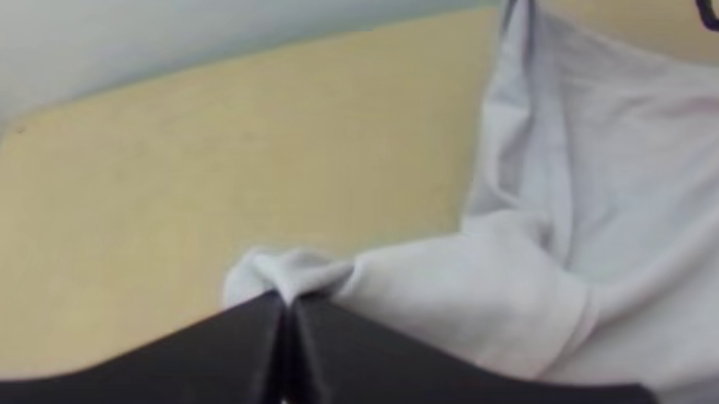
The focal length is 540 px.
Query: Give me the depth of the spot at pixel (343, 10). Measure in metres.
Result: 0.574 metres
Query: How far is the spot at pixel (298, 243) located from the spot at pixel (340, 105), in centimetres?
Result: 15.7 centimetres
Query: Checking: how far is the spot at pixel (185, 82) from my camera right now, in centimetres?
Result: 54.0 centimetres
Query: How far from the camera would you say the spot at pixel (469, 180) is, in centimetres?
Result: 41.2 centimetres
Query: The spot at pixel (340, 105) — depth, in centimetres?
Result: 48.7 centimetres
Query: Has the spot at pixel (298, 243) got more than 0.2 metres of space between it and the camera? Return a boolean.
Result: true
